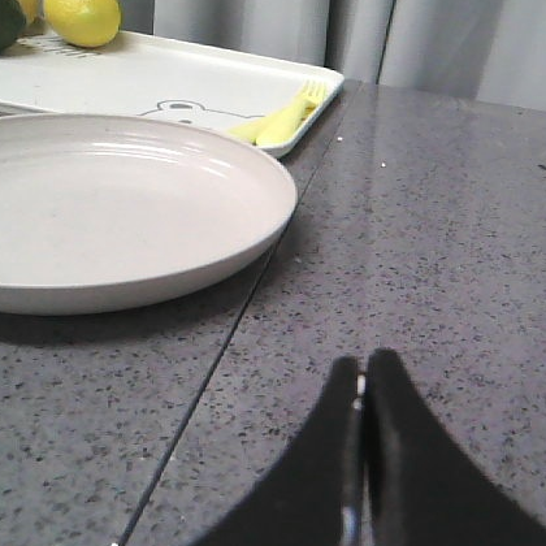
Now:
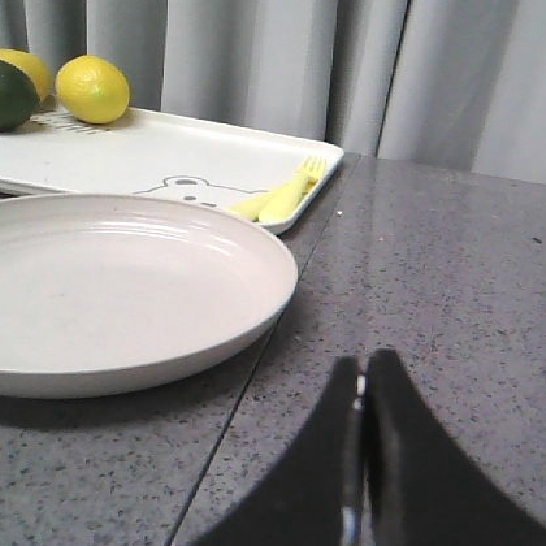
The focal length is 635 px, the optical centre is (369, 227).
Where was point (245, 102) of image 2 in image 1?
[240, 26]
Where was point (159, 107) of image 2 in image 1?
[151, 30]
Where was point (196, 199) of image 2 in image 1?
[192, 122]
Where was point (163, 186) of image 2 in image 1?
[157, 110]
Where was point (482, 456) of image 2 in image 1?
[486, 374]
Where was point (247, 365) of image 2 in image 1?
[246, 286]
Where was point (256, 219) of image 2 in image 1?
[254, 142]
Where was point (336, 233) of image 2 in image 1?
[336, 158]
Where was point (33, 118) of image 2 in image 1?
[20, 41]
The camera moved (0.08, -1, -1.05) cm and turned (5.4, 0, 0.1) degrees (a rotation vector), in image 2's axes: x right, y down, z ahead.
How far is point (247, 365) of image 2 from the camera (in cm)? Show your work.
Same point in image 1: (246, 286)
Lens distortion: small
Corrected for the turn = (246, 286) rotated by (-5.4, 0, -0.1) degrees = (245, 347)
Parallax in y = 347 - 365 = -18 px
Pixels from centre = 347 - 227 = 120 px
Depth = (focal length × move down - pixels from centre × move ahead) / parallax = (635 × (-1) - 120 × (-1.05)) / (-18) = (-635 - (-126)) / (-18) = -509 / (-18) = 28.3 cm
